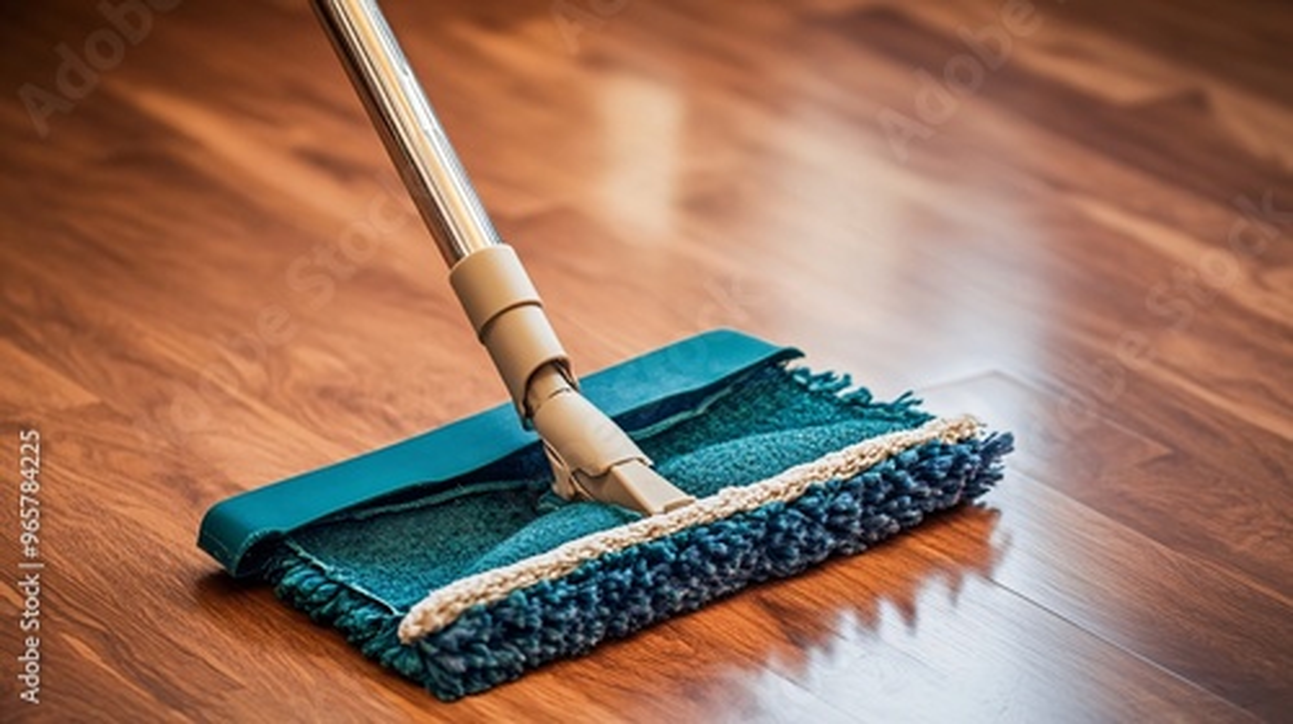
Comparing the plastic connector at pixel (554, 389) with the surface at (689, 89), the nearer to the camera is the plastic connector at pixel (554, 389).
Measured from the camera, the farther of the surface at (1027, 433) and the surface at (526, 562) is the surface at (1027, 433).
Going straight from the white fringe trim at pixel (673, 521) to the surface at (526, 562) covers 0.3 ft.
Of the surface at (205, 179) and the mop head at pixel (596, 572), the shallower in depth is the mop head at pixel (596, 572).
